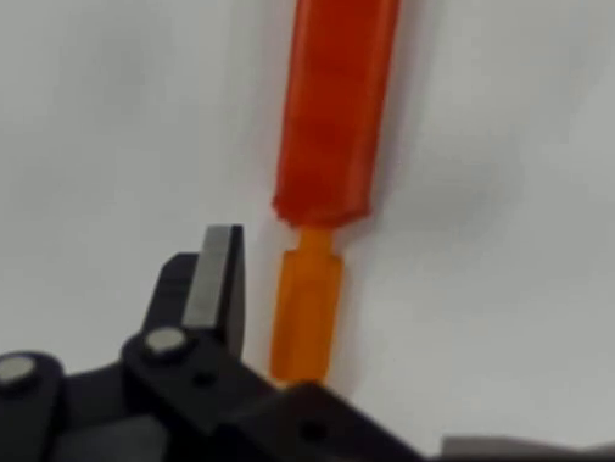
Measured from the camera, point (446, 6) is 17.3 cm away.
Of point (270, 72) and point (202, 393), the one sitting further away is point (270, 72).
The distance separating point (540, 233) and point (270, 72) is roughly 7.2 cm.
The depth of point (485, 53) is 17.7 cm.
